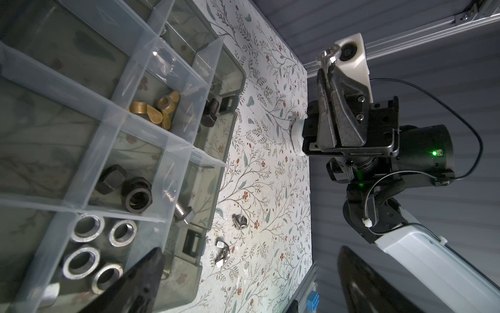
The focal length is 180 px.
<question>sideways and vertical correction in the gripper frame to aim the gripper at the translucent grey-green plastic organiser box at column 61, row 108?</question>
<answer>Move the gripper 15.8 centimeters to the left and 5.5 centimeters up.</answer>
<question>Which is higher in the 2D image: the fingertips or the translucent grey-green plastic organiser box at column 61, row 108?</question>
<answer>The translucent grey-green plastic organiser box at column 61, row 108 is higher in the 2D image.</answer>
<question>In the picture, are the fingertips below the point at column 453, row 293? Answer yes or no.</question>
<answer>No.</answer>
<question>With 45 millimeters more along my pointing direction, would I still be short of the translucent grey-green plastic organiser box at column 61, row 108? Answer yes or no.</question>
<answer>yes</answer>
